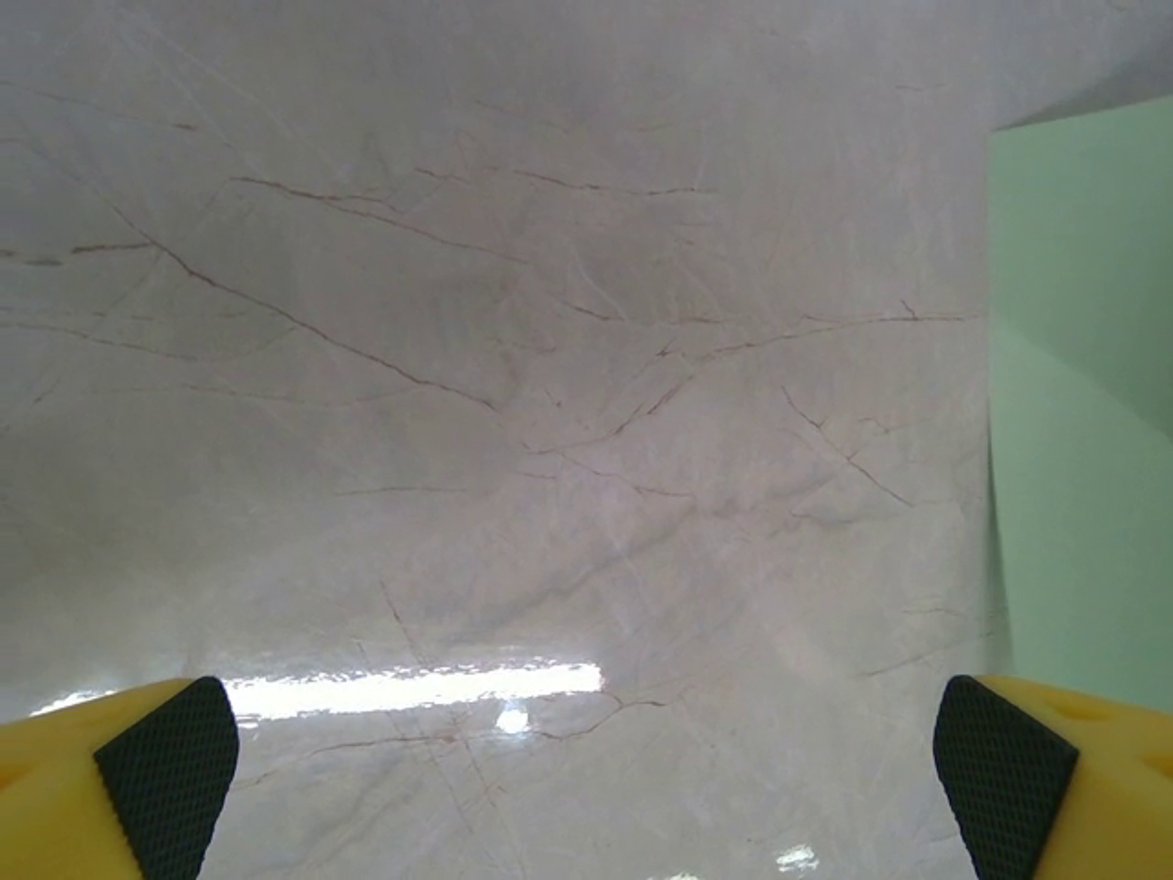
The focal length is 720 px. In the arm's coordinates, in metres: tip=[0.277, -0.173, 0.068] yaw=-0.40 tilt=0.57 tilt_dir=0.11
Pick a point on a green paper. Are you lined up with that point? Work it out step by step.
Green paper: at (1082, 187)
Going straight down, the gripper lands at: (448, 584)
Gap right in the image ≈ 0.185 m
Gap up in the image ≈ 0.085 m
Image right, in the arm's axes = (cos(yaw), sin(yaw)) = (cos(-0.40), sin(-0.40)) = (0.921, -0.389)
Image up, in the arm's axes = (-sin(yaw), cos(yaw)) = (0.389, 0.921)
Move = gap right · image right + gap up · image up = 0.185 · (0.921, -0.389) + 0.085 · (0.389, 0.921) = (0.203, 0.006) m
Target = tip + move = (0.277, -0.173) + (0.203, 0.006) = (0.480, -0.167) m
Distance to move = √(0.203² + 0.006²) = 0.203 m
Lined up (within 0.02 m)? 0.203 ≥ 0.02, so no
